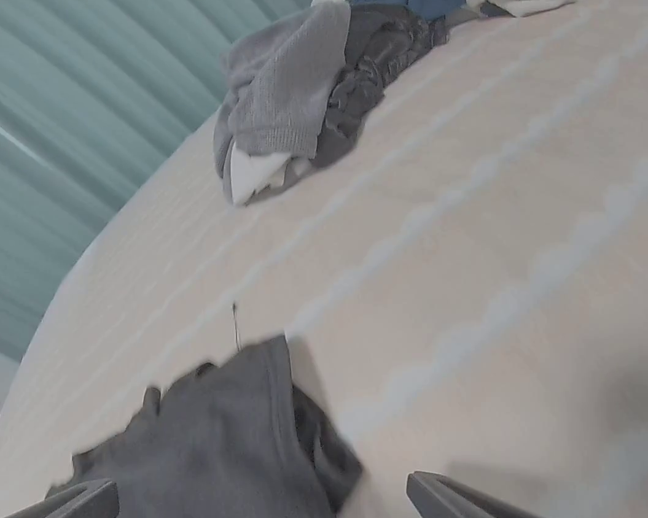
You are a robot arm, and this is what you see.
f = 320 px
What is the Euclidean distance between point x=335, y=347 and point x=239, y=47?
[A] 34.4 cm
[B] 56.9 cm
A
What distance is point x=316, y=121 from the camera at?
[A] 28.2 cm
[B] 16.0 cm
A
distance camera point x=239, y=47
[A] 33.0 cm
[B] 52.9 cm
A
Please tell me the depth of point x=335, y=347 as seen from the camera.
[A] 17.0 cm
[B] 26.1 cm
A
